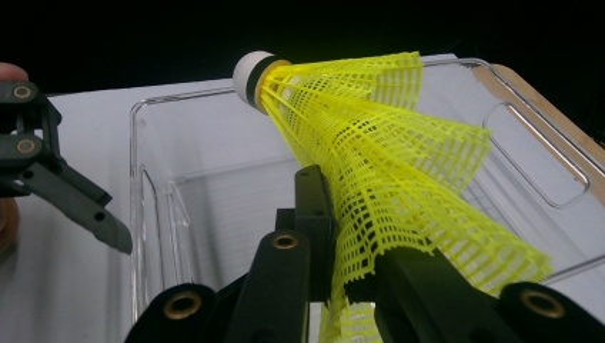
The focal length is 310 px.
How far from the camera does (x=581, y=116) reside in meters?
1.17

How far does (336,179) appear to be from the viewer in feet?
0.30

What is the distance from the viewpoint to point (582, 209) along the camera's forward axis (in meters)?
0.26

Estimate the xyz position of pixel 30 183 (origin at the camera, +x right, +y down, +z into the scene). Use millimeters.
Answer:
(-91, 4, 103)

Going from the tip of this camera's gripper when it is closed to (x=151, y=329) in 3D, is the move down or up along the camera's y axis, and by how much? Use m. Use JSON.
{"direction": "down", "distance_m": 0.019}

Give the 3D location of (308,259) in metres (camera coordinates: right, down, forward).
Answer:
(0.001, 0.018, 0.064)

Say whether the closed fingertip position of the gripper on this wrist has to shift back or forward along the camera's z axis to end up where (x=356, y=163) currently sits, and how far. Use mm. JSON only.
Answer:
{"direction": "back", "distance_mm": 22}

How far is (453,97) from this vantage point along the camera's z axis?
33.6 cm

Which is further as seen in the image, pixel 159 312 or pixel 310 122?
pixel 310 122

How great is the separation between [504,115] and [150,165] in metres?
0.35

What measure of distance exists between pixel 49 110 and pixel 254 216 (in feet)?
0.45

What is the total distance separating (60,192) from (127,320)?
0.11 meters

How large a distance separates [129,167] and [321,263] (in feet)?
0.69

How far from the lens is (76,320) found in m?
0.17

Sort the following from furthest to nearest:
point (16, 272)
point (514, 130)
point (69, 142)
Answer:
point (514, 130) → point (69, 142) → point (16, 272)

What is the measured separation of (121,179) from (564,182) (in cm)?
37.6

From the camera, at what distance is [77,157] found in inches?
9.36

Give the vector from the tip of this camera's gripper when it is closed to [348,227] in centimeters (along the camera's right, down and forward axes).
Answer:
(0.3, 0.8, -3.5)

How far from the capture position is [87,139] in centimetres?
24.9

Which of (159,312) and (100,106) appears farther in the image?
(100,106)

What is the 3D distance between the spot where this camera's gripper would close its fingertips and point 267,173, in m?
0.14

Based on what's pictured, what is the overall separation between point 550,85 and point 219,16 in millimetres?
1220

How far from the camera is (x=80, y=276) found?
18.8cm

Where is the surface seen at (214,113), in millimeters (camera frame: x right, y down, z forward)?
(-79, -52, 282)

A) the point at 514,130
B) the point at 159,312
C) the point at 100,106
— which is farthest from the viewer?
the point at 514,130

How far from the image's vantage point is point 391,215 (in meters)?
0.07

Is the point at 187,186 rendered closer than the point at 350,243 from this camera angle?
No
